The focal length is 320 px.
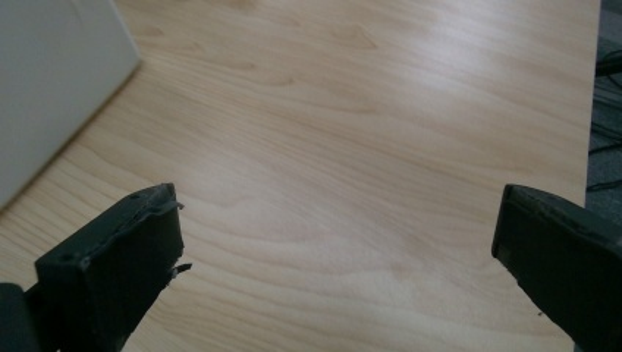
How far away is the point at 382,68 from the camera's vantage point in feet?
0.812

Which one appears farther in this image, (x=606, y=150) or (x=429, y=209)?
(x=606, y=150)

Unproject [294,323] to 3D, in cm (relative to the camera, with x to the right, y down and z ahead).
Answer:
(-0.9, 7.9, 17.0)

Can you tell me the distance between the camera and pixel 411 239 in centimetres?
19.0

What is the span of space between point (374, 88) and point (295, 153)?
8.1 cm

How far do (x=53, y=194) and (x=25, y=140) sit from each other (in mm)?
36

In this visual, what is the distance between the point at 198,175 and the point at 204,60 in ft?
0.322

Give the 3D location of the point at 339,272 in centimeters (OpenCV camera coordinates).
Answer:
(1.7, 5.5, 18.1)

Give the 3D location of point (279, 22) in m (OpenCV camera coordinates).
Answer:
(-0.026, -0.128, 0.266)

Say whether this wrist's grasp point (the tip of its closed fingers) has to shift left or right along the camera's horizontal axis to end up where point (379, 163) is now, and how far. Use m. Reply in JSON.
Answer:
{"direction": "right", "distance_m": 0.037}

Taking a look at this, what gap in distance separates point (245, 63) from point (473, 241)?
202mm

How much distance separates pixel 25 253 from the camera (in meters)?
0.181

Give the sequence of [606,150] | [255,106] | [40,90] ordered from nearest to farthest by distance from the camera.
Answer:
[40,90] → [255,106] → [606,150]

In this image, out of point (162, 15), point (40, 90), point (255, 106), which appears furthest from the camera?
point (162, 15)

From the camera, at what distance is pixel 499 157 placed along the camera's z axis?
0.710 ft

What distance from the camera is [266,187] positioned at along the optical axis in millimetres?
202

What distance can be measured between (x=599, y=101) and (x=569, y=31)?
1.037m

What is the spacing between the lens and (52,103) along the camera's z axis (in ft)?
0.607

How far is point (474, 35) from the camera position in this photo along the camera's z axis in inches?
10.48

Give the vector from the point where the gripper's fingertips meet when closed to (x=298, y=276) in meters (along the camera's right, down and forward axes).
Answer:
(-0.016, 0.050, 0.067)

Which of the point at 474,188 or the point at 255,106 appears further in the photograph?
the point at 255,106

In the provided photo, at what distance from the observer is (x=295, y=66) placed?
0.245 m

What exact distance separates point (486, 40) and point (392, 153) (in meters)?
0.143

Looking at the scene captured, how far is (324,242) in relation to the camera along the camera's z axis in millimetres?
188

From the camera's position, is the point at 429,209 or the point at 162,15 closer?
the point at 429,209

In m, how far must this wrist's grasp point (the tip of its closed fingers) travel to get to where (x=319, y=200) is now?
0.088

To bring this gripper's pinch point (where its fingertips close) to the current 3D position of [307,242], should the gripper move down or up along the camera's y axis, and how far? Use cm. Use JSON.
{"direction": "down", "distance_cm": 3.3}
